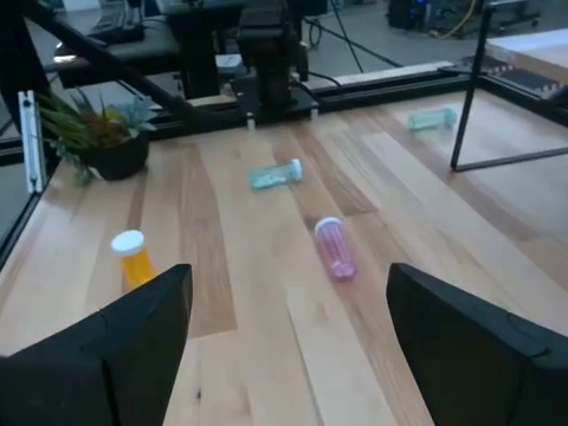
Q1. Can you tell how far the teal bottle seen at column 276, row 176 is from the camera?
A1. 0.477 m

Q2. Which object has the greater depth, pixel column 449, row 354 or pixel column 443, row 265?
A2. pixel column 443, row 265

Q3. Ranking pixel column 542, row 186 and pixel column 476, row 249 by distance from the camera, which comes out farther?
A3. pixel column 542, row 186

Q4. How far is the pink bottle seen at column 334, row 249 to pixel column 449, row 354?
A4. 0.286 m

